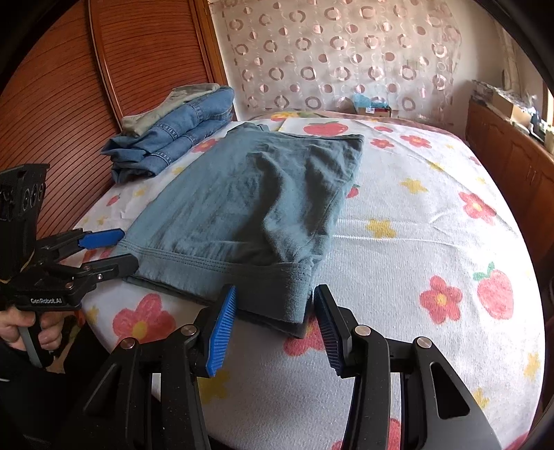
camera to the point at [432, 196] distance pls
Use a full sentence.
The distance from the camera to the point at [432, 196] is 0.17 m.
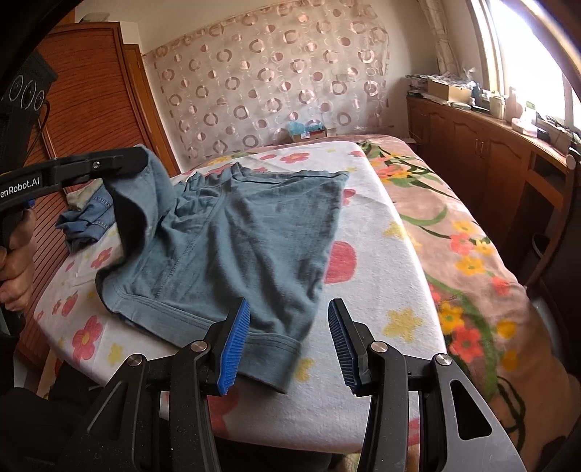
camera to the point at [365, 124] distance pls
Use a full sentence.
The distance from the camera to the point at [365, 124] is 1.75 m.
